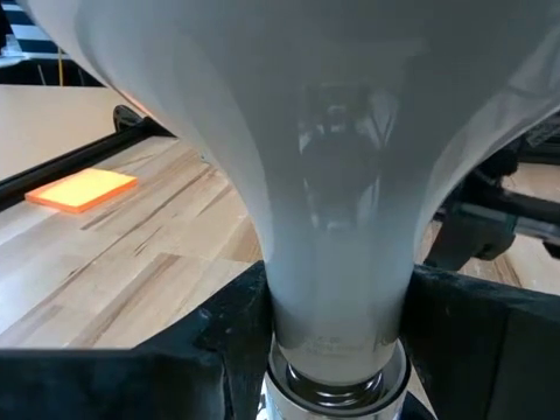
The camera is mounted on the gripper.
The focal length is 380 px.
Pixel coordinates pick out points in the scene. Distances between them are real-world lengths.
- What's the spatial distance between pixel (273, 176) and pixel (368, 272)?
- 1.1 inches
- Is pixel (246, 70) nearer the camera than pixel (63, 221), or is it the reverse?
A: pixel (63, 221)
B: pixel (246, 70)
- B
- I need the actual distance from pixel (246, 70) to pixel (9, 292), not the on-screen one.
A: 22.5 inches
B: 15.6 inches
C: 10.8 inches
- C
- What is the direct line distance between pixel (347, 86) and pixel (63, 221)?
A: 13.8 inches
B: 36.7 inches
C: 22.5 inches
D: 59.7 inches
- A
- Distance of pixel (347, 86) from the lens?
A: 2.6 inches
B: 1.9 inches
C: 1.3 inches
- B
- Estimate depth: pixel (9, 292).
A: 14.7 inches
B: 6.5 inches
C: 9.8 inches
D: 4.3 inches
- C
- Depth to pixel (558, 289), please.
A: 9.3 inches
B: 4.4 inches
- A
